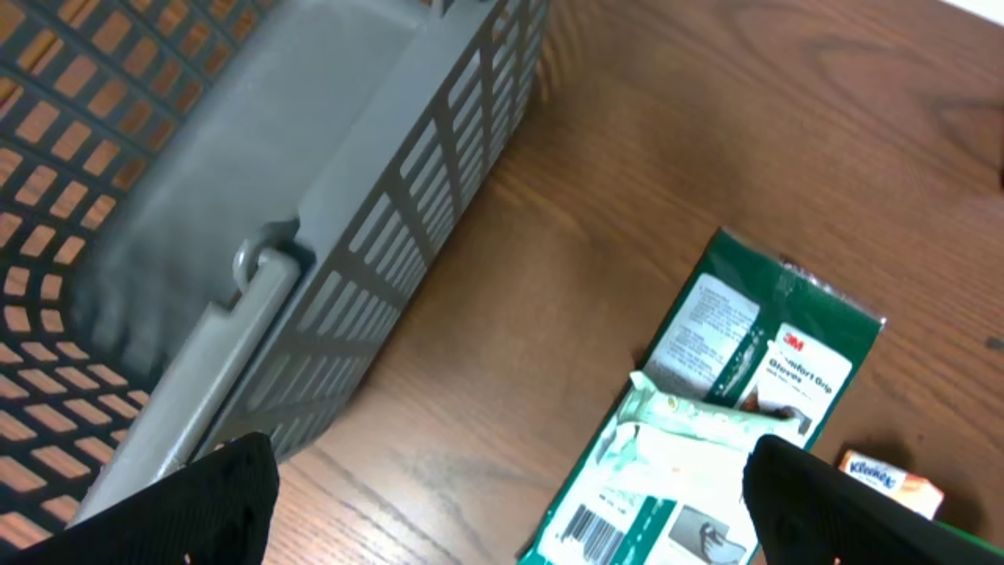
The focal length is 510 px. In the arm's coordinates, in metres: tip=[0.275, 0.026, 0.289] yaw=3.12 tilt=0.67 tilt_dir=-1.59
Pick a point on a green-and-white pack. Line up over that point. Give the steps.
Green-and-white pack: at (764, 338)
Where the gripper would land: (502, 413)
Error right in the picture ≈ 0.196 m
Error up in the picture ≈ 0.057 m
Picture right, in the arm's axes = (cos(yaw), sin(yaw)) = (cos(3.12), sin(3.12)) = (-1.000, 0.022)
Picture up, in the arm's axes = (-sin(yaw), cos(yaw)) = (-0.022, -1.000)
Move = error right * picture right + error up * picture up = 0.196 * (-1.000, 0.022) + 0.057 * (-0.022, -1.000) = (-0.197, -0.053) m
Target = tip + move = (0.275, 0.026) + (-0.197, -0.053) = (0.078, -0.027) m
Distance to move = sqrt((-0.197)^2 + (-0.053)^2) = 0.204 m
Lined up before the move (within 0.02 m)? 0.204 >= 0.02, so no
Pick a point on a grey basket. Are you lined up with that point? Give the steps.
Grey basket: at (236, 198)
Where the gripper would land: (502, 413)
Error right in the picture ≈ -0.215 m
Error up in the picture ≈ 0.162 m
Picture right, in the arm's axes = (cos(yaw), sin(yaw)) = (cos(3.12), sin(3.12)) = (-1.000, 0.022)
Picture up, in the arm's axes = (-sin(yaw), cos(yaw)) = (-0.022, -1.000)
Move = error right * picture right + error up * picture up = -0.215 * (-1.000, 0.022) + 0.162 * (-0.022, -1.000) = (0.211, -0.167) m
Target = tip + move = (0.275, 0.026) + (0.211, -0.167) = (0.486, -0.141) m
Distance to move = sqrt(0.211^2 + (-0.167)^2) = 0.269 m
Lined up (within 0.02 m)? 0.269 >= 0.02, so no
